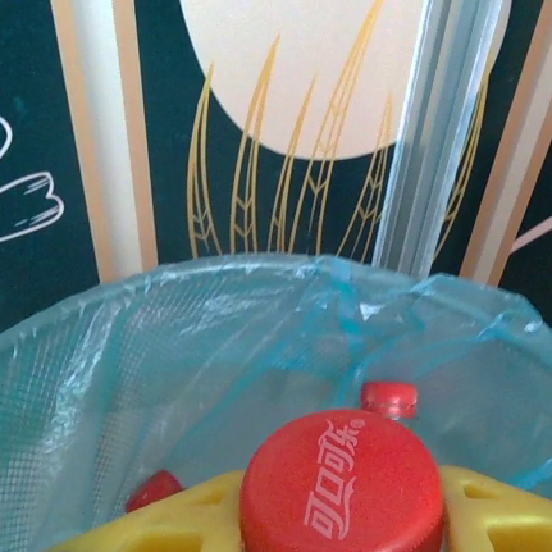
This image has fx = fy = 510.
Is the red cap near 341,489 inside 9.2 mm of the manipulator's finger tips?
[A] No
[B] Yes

[A]

